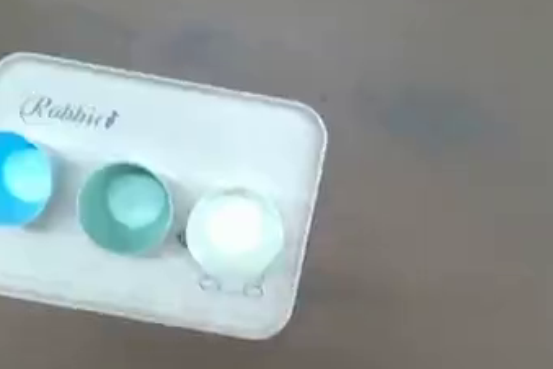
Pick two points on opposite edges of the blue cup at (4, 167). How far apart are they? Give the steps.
True size ≈ 7.4 cm
Edges: (4, 133), (4, 226)
Apparent size = 226 - 133 = 93 px
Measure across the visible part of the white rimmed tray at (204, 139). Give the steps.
True size ≈ 22.2 cm
Edges: (120, 315), (163, 78)
Apparent size = √((163 - 120)² + (315 - 78)²) = 241 px
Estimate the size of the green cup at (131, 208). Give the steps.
True size ≈ 8.1 cm
Edges: (79, 208), (173, 208)
Apparent size = 173 - 79 = 94 px
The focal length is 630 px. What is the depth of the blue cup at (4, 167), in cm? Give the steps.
Depth = focal length · true size / apparent size = 630 · 7.4 / 93 = 50.1 cm
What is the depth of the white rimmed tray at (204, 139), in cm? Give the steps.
Depth = focal length · true size / apparent size = 630 · 22.2 / 241 = 58.0 cm
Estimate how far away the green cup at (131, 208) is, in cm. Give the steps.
Depth = focal length · true size / apparent size = 630 · 8.1 / 94 = 54.3 cm
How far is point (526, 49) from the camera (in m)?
0.57
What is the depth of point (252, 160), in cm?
57.7
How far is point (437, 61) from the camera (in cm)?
56.7
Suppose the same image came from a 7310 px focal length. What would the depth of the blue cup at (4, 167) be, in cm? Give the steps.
Depth = focal length · true size / apparent size = 7310 · 7.4 / 93 = 581.7 cm
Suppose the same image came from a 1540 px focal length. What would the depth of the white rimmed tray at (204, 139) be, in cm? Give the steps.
Depth = focal length · true size / apparent size = 1540 · 22.2 / 241 = 141.9 cm
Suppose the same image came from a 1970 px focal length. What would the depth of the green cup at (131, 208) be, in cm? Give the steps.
Depth = focal length · true size / apparent size = 1970 · 8.1 / 94 = 169.8 cm
